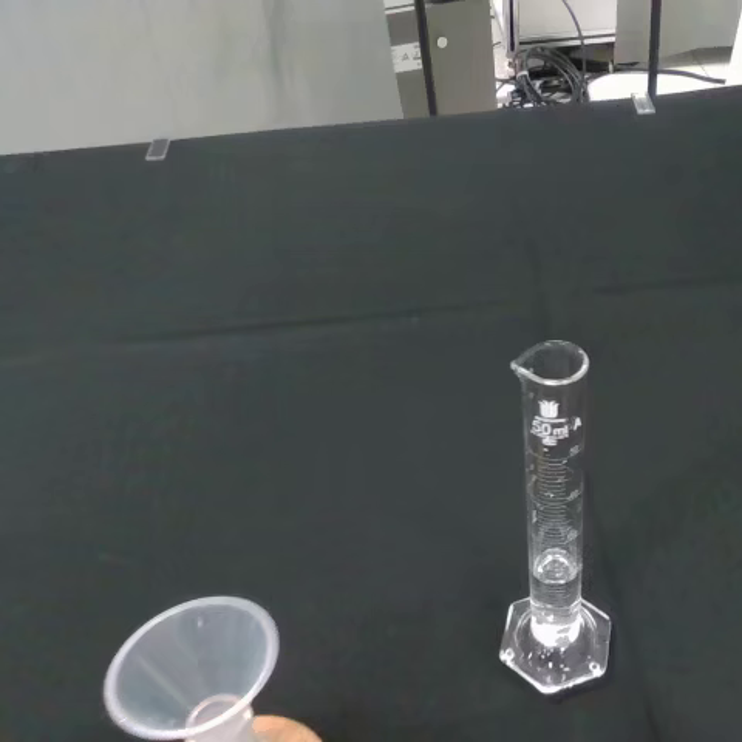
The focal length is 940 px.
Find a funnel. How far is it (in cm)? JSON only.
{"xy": [194, 670], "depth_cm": 38.0}
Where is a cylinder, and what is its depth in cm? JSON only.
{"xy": [555, 527], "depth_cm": 43.7}
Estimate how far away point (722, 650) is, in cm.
50.1
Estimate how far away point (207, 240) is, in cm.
82.6
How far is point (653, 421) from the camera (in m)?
0.634
